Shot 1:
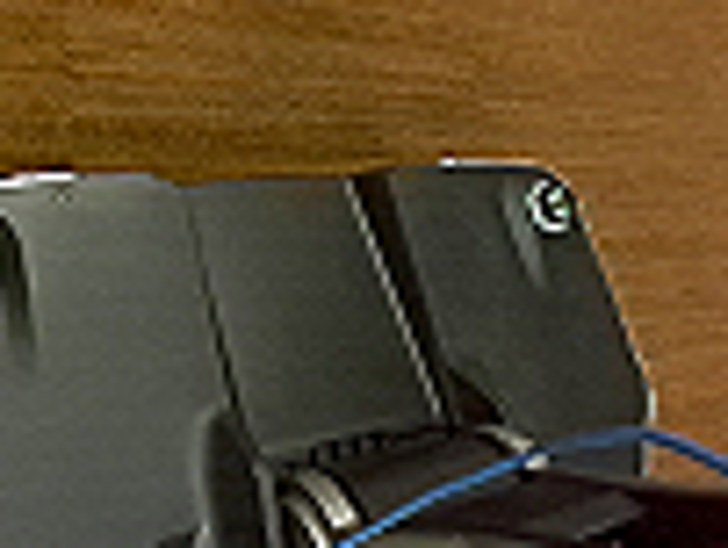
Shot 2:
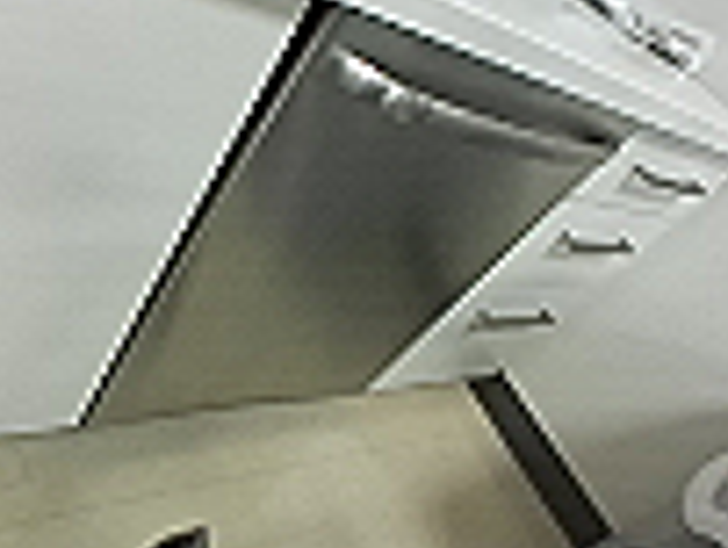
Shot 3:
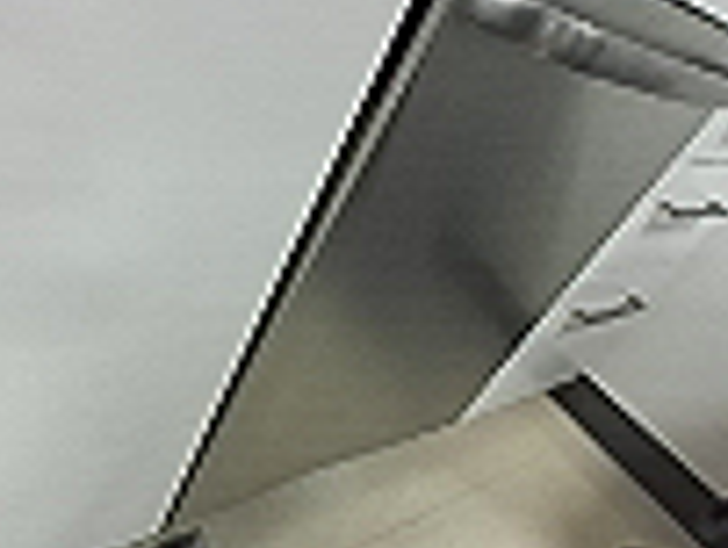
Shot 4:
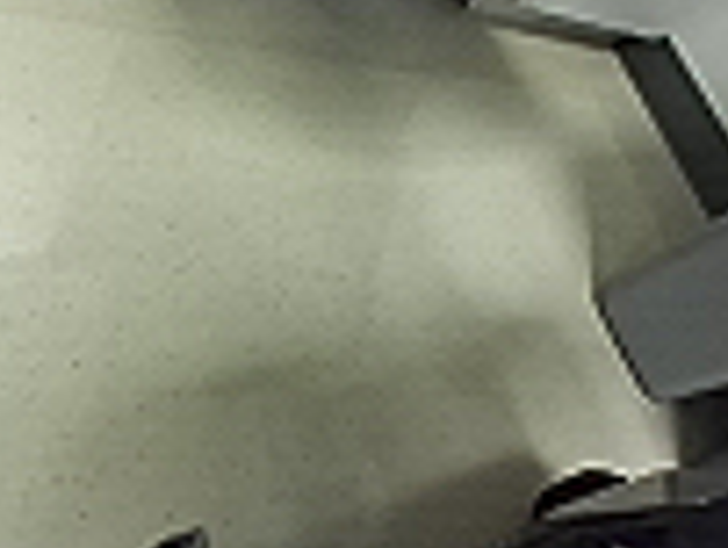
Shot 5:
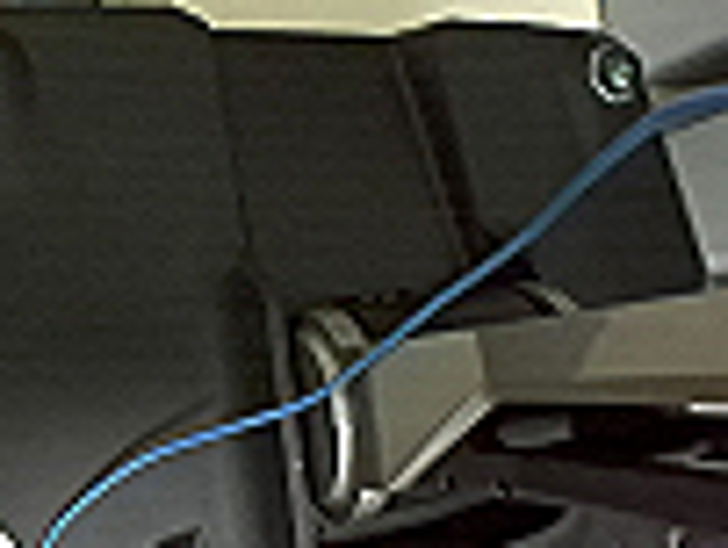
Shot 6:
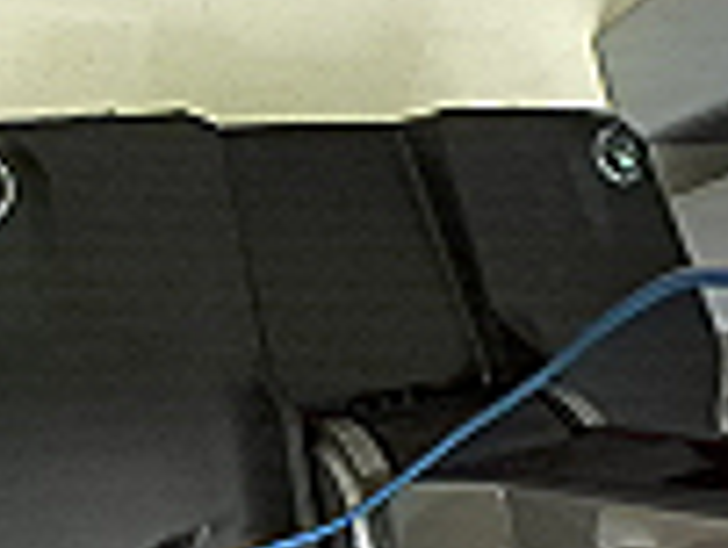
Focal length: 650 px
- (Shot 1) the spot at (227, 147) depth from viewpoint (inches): 30.2
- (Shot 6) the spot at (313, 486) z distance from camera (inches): 14.8
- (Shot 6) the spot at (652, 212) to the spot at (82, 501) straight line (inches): 21.0
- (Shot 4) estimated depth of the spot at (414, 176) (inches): 38.4
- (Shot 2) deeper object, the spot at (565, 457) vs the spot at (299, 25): spot at (565, 457)
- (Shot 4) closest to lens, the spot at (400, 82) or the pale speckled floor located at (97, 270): pale speckled floor located at (97, 270)
